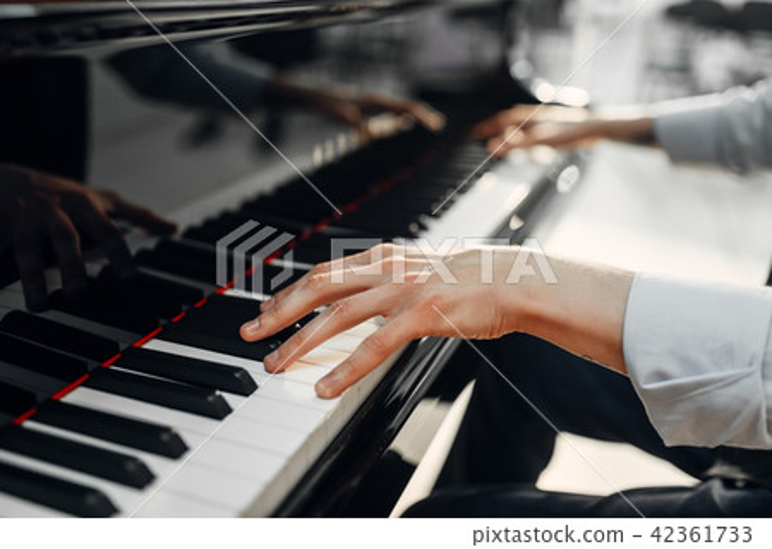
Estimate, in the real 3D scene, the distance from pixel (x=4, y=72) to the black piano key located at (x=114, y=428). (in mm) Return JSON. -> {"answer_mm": 205}
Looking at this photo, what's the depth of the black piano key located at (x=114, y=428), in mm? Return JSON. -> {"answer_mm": 562}
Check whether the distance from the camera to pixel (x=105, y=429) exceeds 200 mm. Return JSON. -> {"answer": true}
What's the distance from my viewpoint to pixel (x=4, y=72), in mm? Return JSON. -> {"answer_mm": 569}
